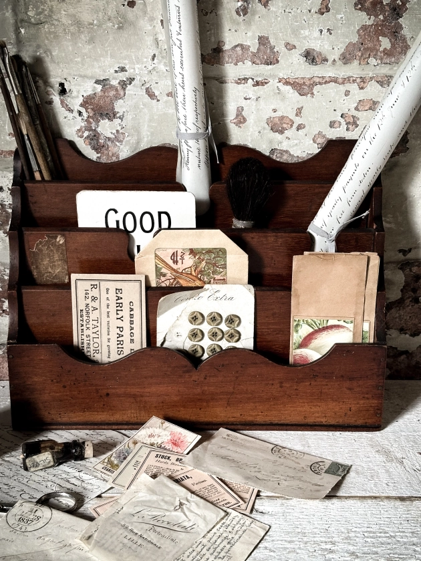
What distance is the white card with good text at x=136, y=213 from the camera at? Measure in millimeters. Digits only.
737

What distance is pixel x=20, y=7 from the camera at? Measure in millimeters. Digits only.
747

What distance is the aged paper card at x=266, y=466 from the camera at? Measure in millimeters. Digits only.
683

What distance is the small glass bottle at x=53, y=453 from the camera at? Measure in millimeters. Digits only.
683

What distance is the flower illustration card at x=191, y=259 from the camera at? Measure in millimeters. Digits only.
724

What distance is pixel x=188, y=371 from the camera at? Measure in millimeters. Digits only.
715

